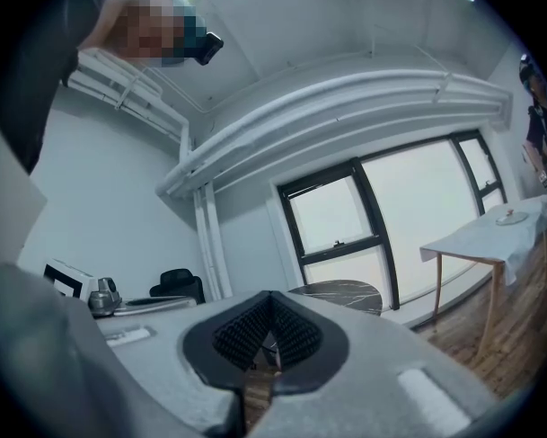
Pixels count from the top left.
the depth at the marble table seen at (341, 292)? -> About 77.2 cm.
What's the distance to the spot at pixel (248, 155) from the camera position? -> About 113.8 cm.
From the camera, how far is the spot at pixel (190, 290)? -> About 112.9 cm.
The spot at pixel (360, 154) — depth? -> About 123.9 cm.
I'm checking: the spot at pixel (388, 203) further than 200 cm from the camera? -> No.
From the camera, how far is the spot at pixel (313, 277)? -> About 141.3 cm.
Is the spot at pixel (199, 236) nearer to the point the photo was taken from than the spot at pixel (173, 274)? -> No.
